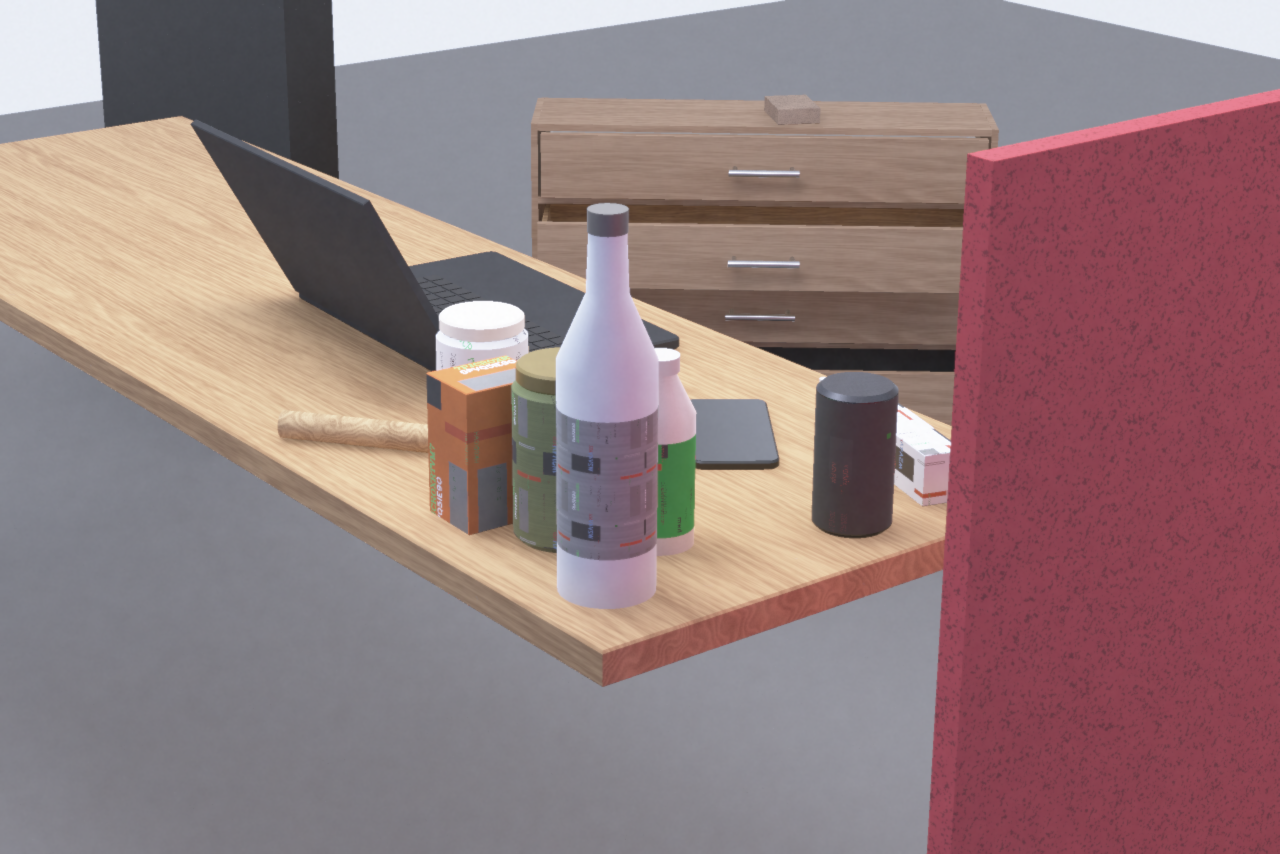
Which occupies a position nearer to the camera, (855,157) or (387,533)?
(387,533)

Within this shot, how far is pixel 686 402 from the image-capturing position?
1867 mm

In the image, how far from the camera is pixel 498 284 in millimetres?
2517

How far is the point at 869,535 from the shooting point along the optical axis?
192.7 cm

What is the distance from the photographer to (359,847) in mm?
2858

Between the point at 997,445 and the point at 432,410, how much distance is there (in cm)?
67.6

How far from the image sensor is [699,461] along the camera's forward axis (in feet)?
6.76

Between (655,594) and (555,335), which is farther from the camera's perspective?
(555,335)

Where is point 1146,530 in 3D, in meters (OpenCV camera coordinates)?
(0.314, 0.064, 1.483)

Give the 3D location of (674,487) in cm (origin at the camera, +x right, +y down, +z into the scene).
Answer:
(2.7, 4.7, 187.5)

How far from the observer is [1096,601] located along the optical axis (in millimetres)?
1472

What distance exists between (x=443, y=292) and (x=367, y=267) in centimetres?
26.1

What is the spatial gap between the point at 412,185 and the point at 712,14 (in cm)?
224.5

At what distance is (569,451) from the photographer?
176.8cm

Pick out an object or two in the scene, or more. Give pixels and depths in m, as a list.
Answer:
- can (854,454): 1.898 m
- bottle (607,433): 1.750 m

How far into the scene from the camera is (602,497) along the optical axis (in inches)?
69.61

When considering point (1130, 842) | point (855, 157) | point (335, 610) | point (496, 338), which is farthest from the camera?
point (855, 157)

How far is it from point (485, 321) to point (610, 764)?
105.7 cm
